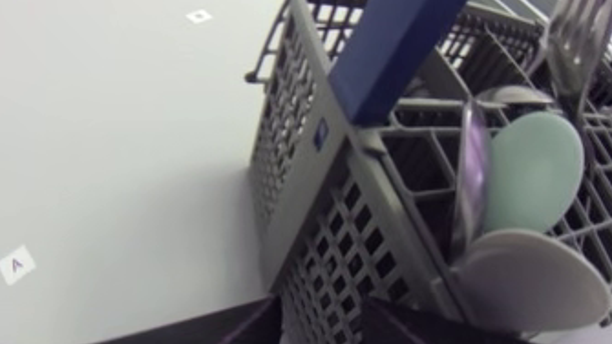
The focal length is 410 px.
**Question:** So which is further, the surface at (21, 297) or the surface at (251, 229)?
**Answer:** surface at (251, 229)

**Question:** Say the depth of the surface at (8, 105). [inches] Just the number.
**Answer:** 8.4

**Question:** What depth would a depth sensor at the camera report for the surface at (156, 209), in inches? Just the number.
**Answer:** 7.9

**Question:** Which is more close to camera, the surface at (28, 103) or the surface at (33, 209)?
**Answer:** surface at (33, 209)

